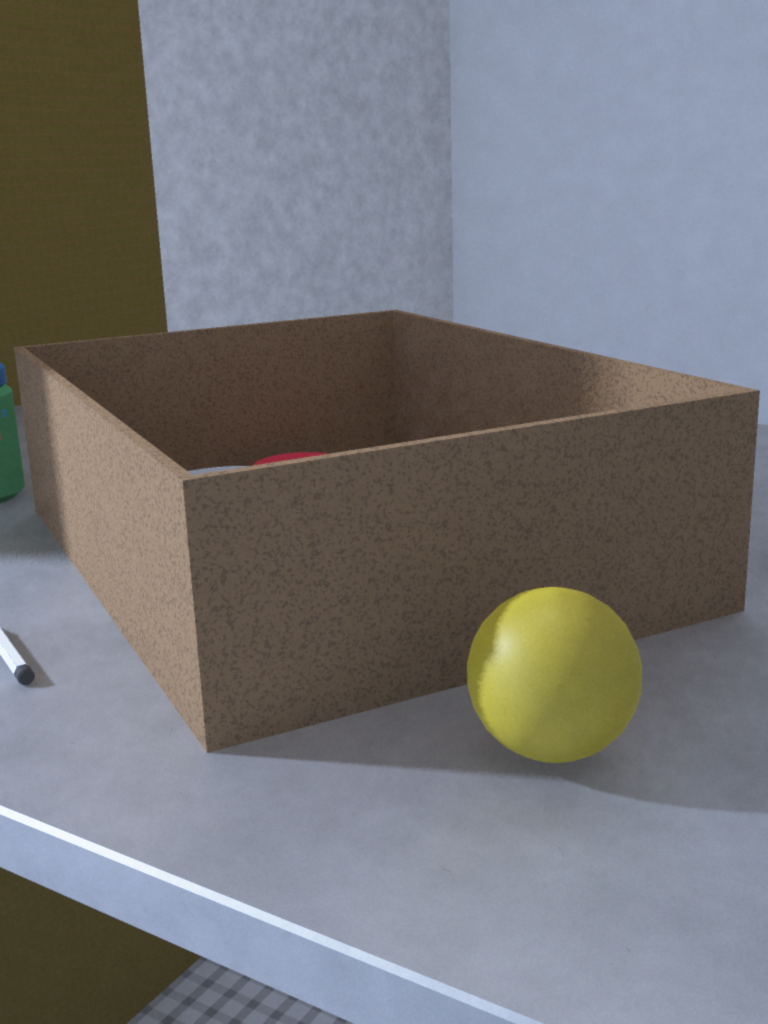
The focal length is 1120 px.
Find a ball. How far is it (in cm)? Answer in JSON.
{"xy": [554, 674], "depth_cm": 42.0}
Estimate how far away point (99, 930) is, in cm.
139.9
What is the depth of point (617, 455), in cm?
53.1
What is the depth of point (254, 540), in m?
0.457
